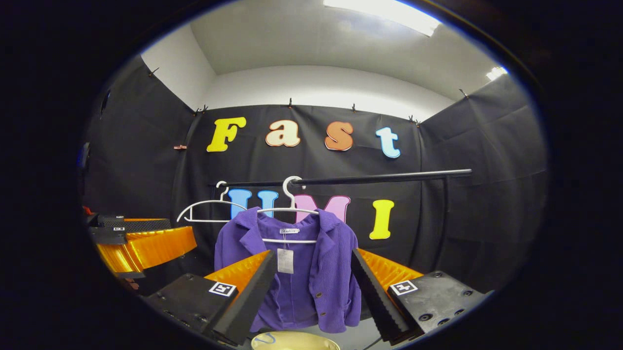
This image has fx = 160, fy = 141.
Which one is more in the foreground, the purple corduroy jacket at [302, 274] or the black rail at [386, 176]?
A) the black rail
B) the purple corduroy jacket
A
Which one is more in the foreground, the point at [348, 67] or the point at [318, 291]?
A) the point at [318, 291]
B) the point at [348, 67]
A
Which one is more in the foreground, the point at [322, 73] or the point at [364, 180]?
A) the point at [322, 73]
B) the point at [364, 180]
B
